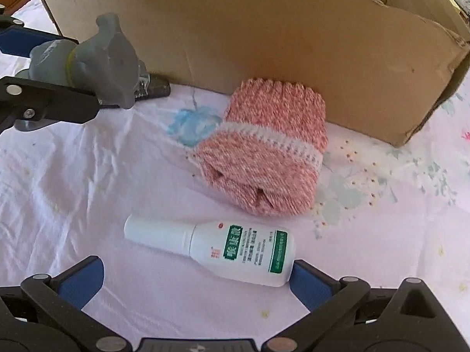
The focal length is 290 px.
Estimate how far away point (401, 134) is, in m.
0.16
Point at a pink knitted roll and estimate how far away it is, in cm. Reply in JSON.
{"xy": [266, 149], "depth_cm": 14.5}
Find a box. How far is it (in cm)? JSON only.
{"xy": [354, 21], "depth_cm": 10.7}
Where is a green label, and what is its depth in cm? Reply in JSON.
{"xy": [277, 263], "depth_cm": 13.6}
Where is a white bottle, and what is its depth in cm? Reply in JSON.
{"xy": [249, 252], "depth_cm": 14.0}
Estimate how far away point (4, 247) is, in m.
0.17
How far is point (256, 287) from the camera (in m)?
0.15
